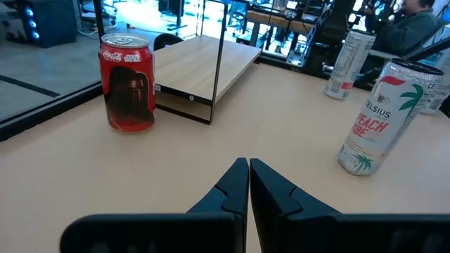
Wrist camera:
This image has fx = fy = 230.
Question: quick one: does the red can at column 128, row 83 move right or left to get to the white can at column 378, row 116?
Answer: Right

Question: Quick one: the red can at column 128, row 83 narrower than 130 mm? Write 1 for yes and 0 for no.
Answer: 1

